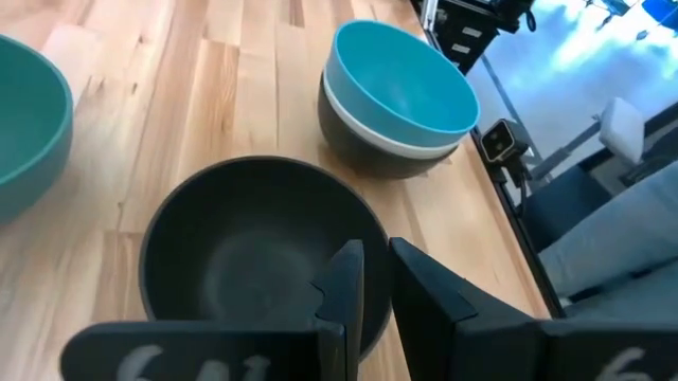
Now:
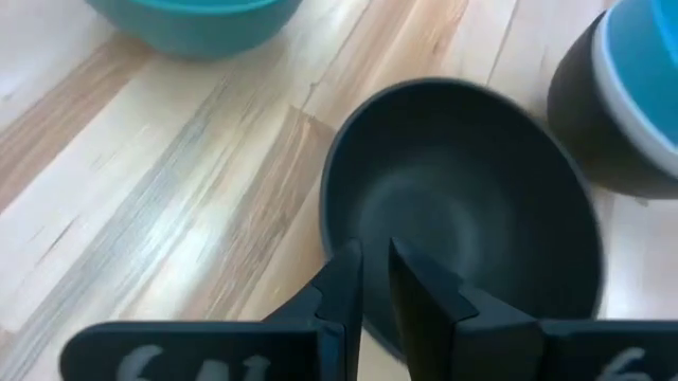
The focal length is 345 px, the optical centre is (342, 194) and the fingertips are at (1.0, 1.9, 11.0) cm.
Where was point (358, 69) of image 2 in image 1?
[159, 173]
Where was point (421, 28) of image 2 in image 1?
[203, 117]
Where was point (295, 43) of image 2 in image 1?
[87, 172]
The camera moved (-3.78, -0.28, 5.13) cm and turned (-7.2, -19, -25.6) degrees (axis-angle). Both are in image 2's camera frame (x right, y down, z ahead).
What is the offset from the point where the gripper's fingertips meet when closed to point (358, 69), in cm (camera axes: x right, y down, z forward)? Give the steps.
In image 1: (159, 173)
Lens distortion: small
Without the rotation = (159, 173) rotated by (7.2, 19, 25.6) degrees = (315, 86)
Shift in x = 315 - 358 = -43 px
Pixels from centre = 315 - 342 = -27 px
Depth = (focal length × move right - pixels from centre × move ahead) / shift = (345 × (-3.78) - (-27) × 5.13) / (-43) = (-1304.1 - (-138.51)) / (-43) = -1165.59 / (-43) = 27.1 cm
Right of the camera = (x - centre x) × depth / focal length = (358 - 342) × 27.1 / 345 = 1.3 cm
Down from the camera = (y - centre y) × depth / focal length = (69 - 194) × 27.1 / 345 = -9.8 cm
Offset = (right, down, depth) - fingertips = (1.3, -9.8, 27.1) - (1.0, 1.9, 11.0) = (0.3, -11.7, 16.1) cm
Would closing now pinch that exact spot? no
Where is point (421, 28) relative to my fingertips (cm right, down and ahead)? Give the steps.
In image 1: (203, 117)
Lens distortion: small
Without the rotation = (203, 117) rotated by (7.2, 19, 25.6) degrees = (372, 49)
Shift in x = 372 - 421 = -49 px
Pixels from centre = 372 - 342 = 30 px
Depth = (focal length × move right - pixels from centre × move ahead) / shift = (345 × (-3.78) - 30 × 5.13) / (-49) = (-1304.1 - 153.9) / (-49) = -1458 / (-49) = 29.8 cm
Right of the camera ≈ 6.8 cm
Down from the camera ≈ -14.5 cm
Offset = (right, down, depth) - fingertips = (6.8, -14.5, 29.8) - (1.0, 1.9, 11.0) = (5.8, -16.4, 18.8) cm
Would closing now pinch that exact spot? no
